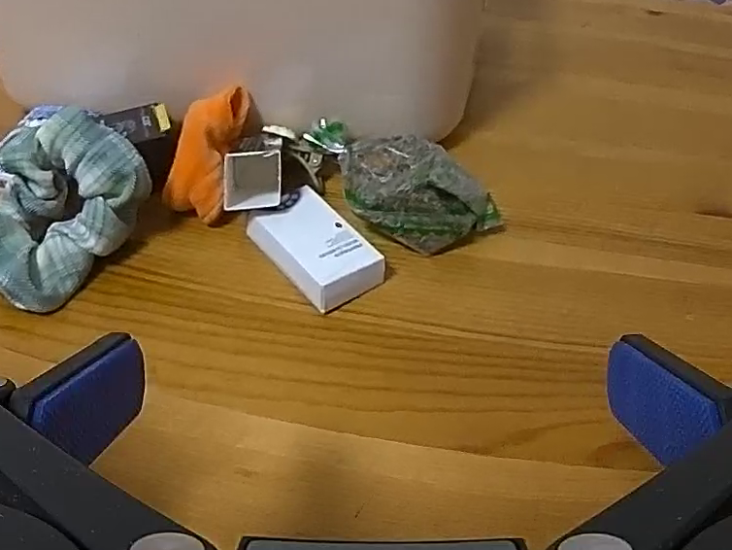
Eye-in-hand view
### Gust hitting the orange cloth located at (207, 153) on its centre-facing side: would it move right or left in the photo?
left

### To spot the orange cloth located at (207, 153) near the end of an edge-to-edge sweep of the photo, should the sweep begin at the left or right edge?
right

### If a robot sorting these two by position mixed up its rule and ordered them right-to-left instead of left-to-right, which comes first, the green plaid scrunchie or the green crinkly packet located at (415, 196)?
the green crinkly packet

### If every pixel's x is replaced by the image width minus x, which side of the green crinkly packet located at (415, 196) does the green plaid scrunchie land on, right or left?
right

